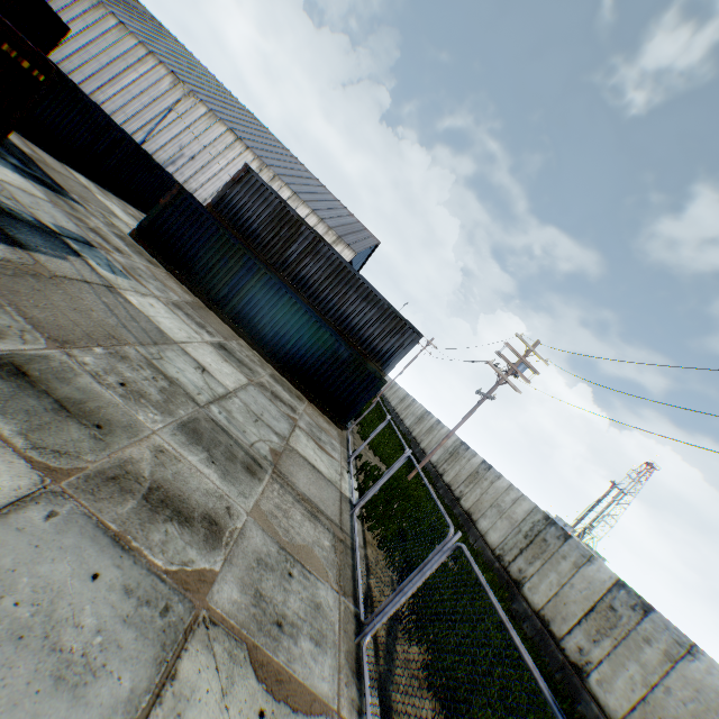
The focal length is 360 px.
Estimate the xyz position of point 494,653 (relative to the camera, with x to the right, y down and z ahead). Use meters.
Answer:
(3.24, 7.02, 8.59)

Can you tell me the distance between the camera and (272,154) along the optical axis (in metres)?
45.9

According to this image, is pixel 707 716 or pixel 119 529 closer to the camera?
pixel 119 529

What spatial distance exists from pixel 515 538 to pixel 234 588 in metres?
15.2

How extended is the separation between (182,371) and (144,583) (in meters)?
5.43

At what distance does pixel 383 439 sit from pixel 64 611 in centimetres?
2005

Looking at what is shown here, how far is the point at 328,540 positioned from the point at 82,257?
9.14 metres

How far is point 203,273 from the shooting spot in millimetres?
15344

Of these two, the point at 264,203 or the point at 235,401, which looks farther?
the point at 264,203

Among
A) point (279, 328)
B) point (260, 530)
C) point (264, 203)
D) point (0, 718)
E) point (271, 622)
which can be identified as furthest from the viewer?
point (264, 203)

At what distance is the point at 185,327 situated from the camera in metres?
11.0

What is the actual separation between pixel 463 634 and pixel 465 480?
14.8m

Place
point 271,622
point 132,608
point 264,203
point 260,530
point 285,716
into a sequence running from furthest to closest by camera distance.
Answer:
point 264,203
point 260,530
point 271,622
point 285,716
point 132,608

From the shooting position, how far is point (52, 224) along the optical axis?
9.41 m

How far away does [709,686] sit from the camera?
833cm

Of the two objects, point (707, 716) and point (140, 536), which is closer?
point (140, 536)

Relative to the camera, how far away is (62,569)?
310 cm

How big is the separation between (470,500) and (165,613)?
64.6ft

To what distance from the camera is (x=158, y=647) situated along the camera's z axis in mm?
3182

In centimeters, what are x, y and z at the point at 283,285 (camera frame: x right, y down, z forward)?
(-328, -318, 1553)

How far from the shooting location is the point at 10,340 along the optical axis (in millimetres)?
4824

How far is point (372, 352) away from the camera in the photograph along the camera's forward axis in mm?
18453

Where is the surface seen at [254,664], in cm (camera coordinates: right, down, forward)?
(-110, 318, 375)
